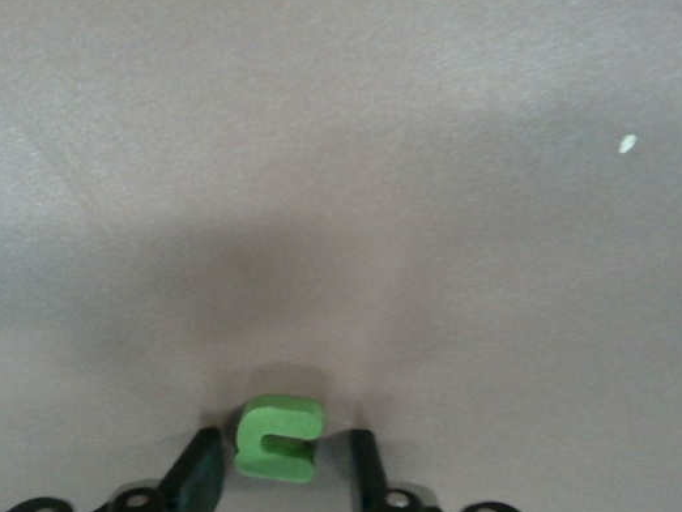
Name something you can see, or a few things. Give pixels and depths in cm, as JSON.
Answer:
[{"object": "light green letter", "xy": [278, 435], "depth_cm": 14.8}]

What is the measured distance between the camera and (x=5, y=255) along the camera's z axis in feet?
0.445

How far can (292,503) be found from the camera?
0.503 ft

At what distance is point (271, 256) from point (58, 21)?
0.262 feet

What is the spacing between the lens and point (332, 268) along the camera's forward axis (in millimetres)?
141

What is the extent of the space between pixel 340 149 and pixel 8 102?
8.7cm

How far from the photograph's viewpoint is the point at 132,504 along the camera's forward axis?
10.9 cm

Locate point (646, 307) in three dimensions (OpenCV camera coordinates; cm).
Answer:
(8.7, 1.5, 14.8)

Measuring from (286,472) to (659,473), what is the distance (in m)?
0.115

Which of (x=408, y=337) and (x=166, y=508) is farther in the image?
(x=408, y=337)

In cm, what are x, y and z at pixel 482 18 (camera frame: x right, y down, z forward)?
(3.5, -5.9, 13.2)

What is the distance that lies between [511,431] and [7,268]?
15.4cm

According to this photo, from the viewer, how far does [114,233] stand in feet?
0.447

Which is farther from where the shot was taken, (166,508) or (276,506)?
(276,506)

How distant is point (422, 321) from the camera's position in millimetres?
145

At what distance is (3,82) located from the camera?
0.420 feet

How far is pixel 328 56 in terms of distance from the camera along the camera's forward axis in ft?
0.430

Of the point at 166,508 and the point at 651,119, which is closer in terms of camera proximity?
the point at 166,508
